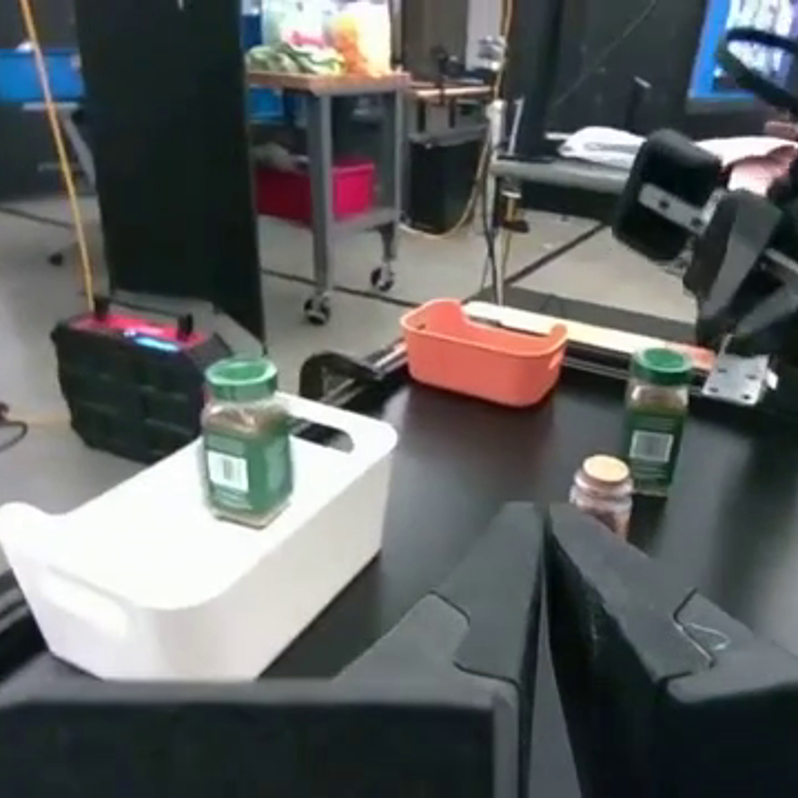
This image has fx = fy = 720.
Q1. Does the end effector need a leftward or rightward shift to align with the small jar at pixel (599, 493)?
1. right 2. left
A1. 1

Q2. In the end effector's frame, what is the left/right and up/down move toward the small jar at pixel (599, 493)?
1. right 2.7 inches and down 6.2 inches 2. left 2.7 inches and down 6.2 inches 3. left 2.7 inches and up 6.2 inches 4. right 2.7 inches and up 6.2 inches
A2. 1

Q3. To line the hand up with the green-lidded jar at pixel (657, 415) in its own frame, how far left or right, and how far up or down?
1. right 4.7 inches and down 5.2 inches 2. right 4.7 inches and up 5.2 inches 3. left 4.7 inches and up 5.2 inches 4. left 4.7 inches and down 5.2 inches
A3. 1

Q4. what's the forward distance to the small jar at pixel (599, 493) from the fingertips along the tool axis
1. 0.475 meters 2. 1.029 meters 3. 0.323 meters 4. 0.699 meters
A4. 3

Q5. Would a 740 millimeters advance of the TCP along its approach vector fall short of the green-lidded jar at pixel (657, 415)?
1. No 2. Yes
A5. 1

